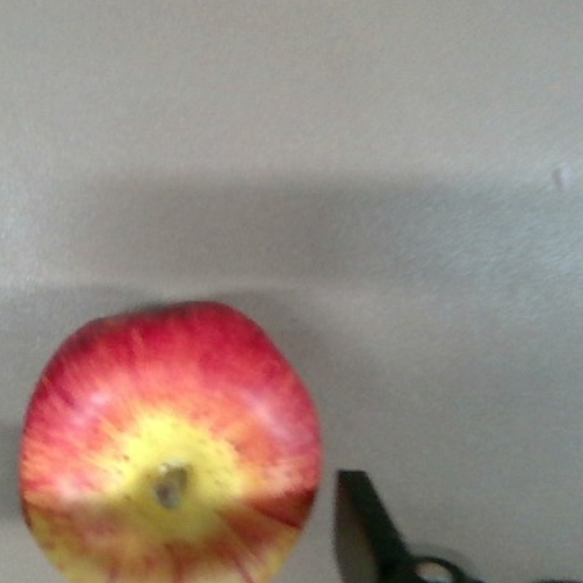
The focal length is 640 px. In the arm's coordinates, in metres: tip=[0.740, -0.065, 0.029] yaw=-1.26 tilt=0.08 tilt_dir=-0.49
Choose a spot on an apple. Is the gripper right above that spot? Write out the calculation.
Apple: at (172, 456)
Spot straight below the gripper: (160, 509)
Offset right in the image ~ 0.003 m
Offset up in the image ~ 0.024 m
Image right, in the arm's axes = (cos(yaw), sin(yaw)) = (cos(-1.26), sin(-1.26)) = (0.306, -0.952)
Image up, in the arm's axes = (-sin(yaw), cos(yaw)) = (0.952, 0.306)
Move = offset right * image right + offset up * image up = 0.003 * (0.306, -0.952) + 0.024 * (0.952, 0.306) = (0.024, 0.004) m
Target = tip + move = (0.740, -0.065) + (0.024, 0.004) = (0.764, -0.061) m
Length of the move = sqrt(0.024**2 + 0.004**2) = 0.024 m
Lined up (within 0.02 m)? 0.024 >= 0.02, so no
